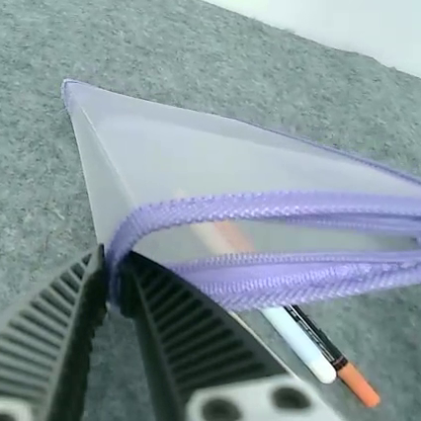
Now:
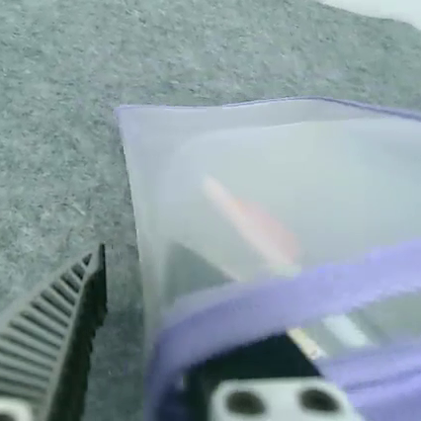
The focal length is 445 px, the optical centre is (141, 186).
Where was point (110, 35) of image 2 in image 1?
[96, 53]
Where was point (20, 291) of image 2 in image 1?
[0, 286]
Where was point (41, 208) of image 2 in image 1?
[23, 211]
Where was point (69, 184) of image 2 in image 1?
[51, 190]
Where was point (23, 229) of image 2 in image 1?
[6, 230]
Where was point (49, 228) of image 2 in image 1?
[30, 230]
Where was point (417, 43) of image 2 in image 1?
[379, 77]
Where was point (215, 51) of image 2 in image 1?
[193, 74]
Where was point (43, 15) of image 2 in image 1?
[34, 30]
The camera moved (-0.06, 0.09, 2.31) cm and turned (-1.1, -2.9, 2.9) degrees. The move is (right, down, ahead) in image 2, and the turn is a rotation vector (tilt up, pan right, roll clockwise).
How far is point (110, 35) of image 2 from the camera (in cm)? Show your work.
Match in image 1: (96, 53)
Lens distortion: small
With the camera's turn undone = (96, 53) rotated by (1.1, 2.9, -2.9) degrees = (112, 46)
Parallax in y = 46 - 35 = 11 px
Pixels from centre = 46 - 186 = -140 px
Depth = (focal length · move down - pixels from centre · move ahead) / parallax = (445 · 0.09 - (-140) · 2.31) / 11 = (40.05 - (-323.4)) / 11 = 363.45 / 11 = 33.0 cm
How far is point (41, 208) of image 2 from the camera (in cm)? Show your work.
Match in image 1: (23, 211)
Lens distortion: small
With the camera's turn undone = (23, 211) rotated by (1.1, 2.9, -2.9) degrees = (48, 207)
Parallax in x = 48 - 41 = 7 px, too small to triangulate
Depth by eye ≈ 23.9 cm
